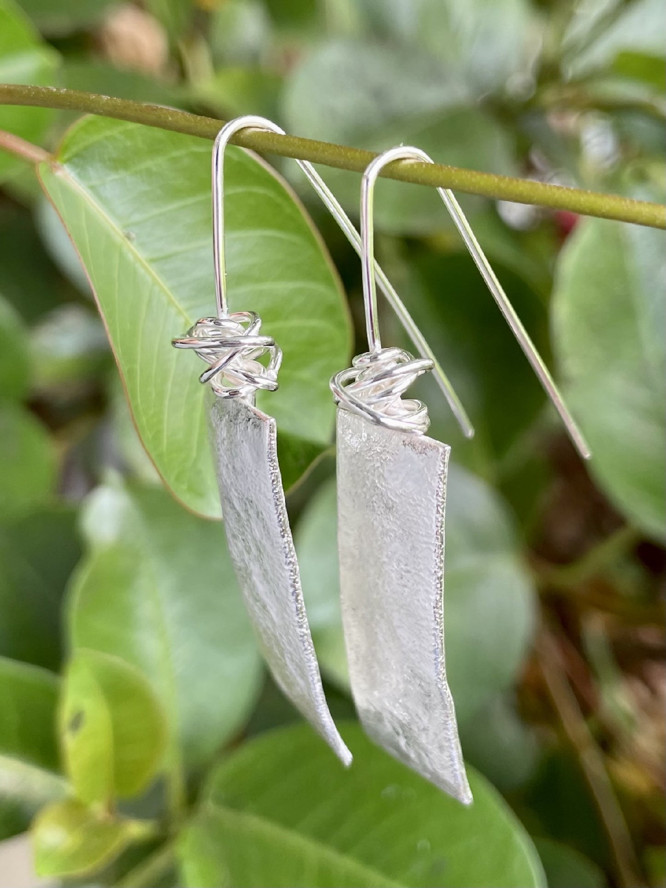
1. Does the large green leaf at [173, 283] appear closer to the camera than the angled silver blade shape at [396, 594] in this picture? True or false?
False.
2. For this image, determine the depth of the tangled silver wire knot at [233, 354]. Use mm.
70
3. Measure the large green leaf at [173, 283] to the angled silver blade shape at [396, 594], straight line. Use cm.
3.7
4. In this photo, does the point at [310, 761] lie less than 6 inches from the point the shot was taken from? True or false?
True.
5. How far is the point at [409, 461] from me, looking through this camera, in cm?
6.7
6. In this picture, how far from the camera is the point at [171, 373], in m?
0.088
